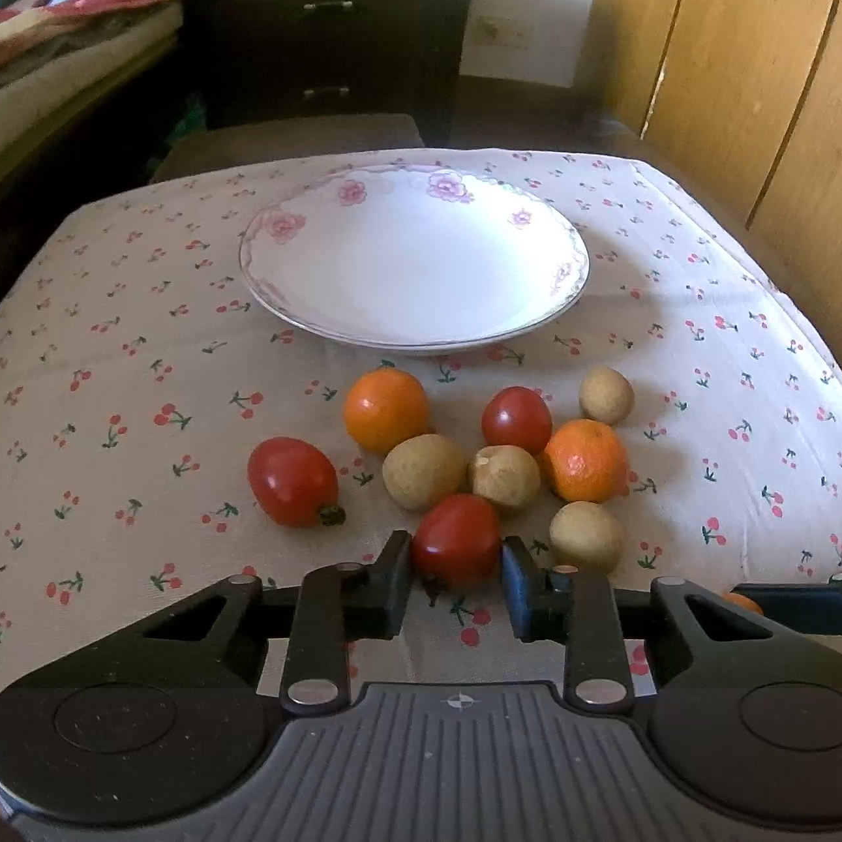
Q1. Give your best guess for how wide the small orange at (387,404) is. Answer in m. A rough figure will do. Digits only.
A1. 0.03

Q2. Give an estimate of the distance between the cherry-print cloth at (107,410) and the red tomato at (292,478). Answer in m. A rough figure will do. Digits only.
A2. 0.12

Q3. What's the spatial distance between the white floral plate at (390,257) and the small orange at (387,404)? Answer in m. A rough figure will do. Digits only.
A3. 0.13

